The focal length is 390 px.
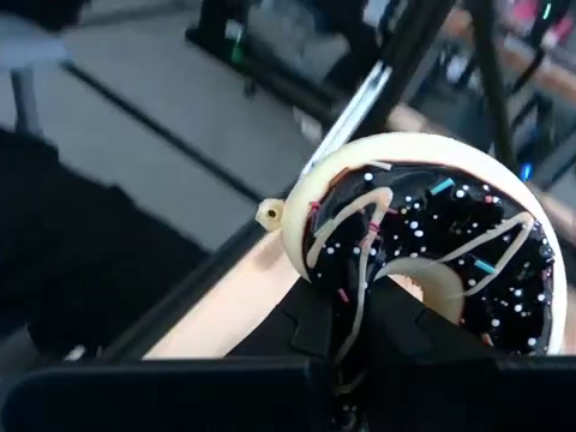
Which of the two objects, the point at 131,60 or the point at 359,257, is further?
the point at 131,60

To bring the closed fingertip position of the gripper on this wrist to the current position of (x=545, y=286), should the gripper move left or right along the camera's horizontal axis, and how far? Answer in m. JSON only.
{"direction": "right", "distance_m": 0.039}

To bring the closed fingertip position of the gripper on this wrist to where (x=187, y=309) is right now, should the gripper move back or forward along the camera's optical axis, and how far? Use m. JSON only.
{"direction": "forward", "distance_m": 0.173}

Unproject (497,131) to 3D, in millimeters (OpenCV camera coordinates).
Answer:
(222, -90, 396)

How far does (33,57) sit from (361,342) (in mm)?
656

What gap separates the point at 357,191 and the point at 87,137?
1.714 metres

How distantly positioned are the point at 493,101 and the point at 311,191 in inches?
14.74

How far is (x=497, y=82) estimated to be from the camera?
1.232 ft

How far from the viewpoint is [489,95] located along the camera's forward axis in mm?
384

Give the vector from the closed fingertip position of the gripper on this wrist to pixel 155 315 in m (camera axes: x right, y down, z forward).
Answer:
(-0.107, 0.050, 0.162)

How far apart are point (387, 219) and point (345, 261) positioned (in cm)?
1.3

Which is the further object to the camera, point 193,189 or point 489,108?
point 193,189

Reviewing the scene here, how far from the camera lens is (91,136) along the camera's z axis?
1583 mm

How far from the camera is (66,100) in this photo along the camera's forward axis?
1.678 metres

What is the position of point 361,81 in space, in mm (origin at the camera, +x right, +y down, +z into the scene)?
(85, -154, 436)

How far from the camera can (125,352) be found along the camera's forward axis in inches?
9.76

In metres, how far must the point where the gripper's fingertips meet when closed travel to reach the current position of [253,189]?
1.553

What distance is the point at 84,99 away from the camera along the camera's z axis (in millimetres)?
1720

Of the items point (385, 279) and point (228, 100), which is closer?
point (385, 279)

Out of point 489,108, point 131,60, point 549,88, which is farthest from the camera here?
point 131,60

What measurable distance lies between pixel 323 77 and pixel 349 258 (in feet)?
1.646

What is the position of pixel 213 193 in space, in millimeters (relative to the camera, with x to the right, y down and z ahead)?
(-294, -89, 1566)

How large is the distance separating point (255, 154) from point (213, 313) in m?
1.567

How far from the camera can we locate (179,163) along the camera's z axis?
1624 millimetres

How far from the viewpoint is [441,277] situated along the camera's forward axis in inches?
3.43

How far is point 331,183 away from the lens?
90 mm

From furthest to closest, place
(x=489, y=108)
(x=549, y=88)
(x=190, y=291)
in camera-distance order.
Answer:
(x=549, y=88), (x=489, y=108), (x=190, y=291)
